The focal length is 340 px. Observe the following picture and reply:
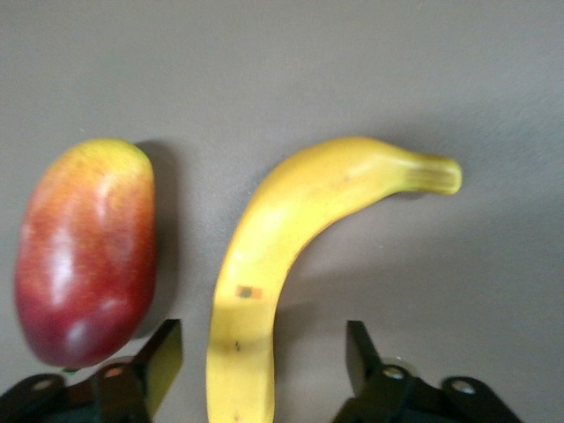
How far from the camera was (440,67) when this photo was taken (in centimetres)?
16.7

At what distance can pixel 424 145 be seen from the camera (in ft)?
0.562

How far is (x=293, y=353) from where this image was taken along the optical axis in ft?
0.630

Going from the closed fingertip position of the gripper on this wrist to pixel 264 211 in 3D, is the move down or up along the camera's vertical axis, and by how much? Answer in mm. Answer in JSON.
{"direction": "up", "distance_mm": 64}

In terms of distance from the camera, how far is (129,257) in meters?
0.163

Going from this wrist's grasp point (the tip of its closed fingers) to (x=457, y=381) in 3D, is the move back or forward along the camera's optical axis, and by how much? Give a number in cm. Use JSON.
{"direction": "back", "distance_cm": 6.1}

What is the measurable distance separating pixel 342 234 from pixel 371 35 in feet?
0.337

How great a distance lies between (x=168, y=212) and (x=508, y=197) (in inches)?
7.09

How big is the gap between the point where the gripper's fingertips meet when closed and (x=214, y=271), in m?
0.053

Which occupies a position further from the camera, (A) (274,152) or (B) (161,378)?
(A) (274,152)

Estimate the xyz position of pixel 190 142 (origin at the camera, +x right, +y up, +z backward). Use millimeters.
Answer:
(-53, 41, -191)

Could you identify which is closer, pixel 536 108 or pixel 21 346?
pixel 536 108

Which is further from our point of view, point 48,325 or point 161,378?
point 48,325

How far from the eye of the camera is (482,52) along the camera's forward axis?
0.537 feet

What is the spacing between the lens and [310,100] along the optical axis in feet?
0.587

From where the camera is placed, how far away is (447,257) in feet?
0.571

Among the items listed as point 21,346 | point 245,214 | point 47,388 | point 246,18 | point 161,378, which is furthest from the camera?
point 21,346

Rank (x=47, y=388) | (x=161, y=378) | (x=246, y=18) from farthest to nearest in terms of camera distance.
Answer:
(x=246, y=18) → (x=161, y=378) → (x=47, y=388)

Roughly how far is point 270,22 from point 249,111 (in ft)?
0.155

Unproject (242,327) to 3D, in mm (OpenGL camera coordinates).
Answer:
(-19, -51, -155)

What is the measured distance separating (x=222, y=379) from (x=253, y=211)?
0.081 meters

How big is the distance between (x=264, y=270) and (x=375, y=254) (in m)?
0.064

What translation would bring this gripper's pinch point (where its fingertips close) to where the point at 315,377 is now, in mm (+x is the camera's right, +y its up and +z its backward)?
(28, -29, -27)

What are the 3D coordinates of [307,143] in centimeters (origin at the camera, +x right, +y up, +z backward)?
(1.2, 3.8, -18.1)

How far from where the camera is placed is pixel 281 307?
19.1 centimetres

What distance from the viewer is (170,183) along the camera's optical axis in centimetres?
19.5

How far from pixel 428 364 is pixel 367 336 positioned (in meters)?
0.066
